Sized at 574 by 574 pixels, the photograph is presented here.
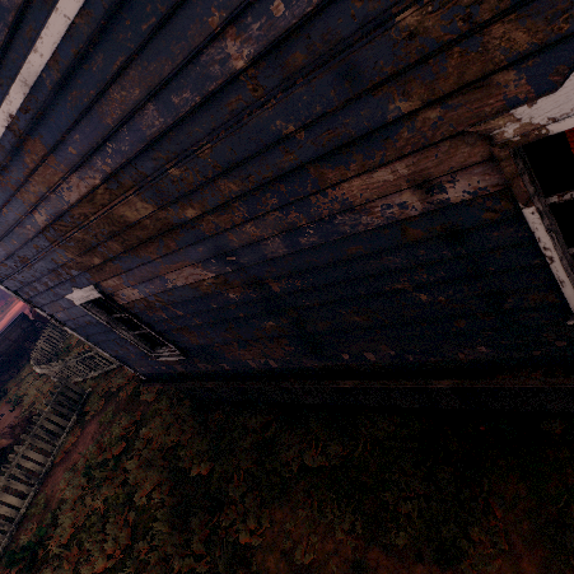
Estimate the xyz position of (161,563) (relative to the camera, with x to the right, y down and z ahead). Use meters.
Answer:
(-1.84, 4.09, 6.60)

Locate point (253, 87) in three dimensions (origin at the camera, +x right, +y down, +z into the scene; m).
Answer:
(-0.18, -1.15, 2.27)

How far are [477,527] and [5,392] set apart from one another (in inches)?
819

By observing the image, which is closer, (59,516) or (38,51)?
(38,51)

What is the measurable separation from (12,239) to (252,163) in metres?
4.10

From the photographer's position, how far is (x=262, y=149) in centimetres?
260

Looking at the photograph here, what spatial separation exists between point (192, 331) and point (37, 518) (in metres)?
7.62

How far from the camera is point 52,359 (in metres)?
17.6

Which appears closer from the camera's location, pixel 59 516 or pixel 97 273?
pixel 97 273

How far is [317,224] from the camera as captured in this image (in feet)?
9.77

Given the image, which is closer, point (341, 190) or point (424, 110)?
point (424, 110)

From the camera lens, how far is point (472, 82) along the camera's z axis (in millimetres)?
1775

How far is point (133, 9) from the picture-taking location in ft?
7.15

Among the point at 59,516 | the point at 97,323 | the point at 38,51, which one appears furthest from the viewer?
the point at 59,516

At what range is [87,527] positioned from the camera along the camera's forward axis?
820 cm

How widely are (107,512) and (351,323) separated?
7.00m

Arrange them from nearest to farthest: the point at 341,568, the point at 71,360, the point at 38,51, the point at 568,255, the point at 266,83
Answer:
the point at 266,83 < the point at 568,255 < the point at 38,51 < the point at 341,568 < the point at 71,360

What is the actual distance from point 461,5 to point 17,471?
505 inches

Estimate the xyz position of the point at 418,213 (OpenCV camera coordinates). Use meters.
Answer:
(0.84, -0.48, 2.51)

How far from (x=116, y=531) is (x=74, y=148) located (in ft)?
22.2

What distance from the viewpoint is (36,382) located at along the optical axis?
56.9 ft

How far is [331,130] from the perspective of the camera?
7.50ft

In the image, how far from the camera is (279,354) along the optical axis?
5.09m
